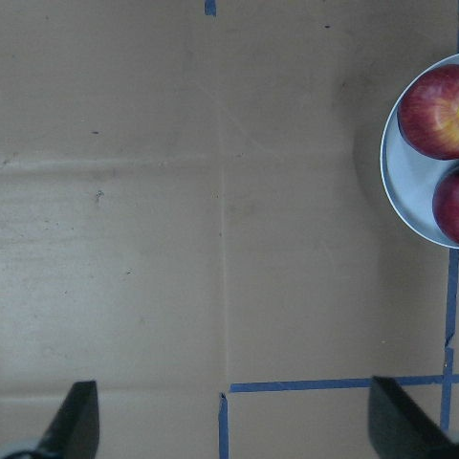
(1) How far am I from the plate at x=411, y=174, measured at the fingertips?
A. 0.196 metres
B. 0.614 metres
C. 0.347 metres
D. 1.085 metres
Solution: C
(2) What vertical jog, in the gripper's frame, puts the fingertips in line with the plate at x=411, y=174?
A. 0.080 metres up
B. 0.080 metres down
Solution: A
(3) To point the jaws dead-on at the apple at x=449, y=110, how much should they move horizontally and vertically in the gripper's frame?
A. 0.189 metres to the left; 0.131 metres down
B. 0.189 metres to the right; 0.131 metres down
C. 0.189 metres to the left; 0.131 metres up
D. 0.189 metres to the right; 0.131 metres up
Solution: D
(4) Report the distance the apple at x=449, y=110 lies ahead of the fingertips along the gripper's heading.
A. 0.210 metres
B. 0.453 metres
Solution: A
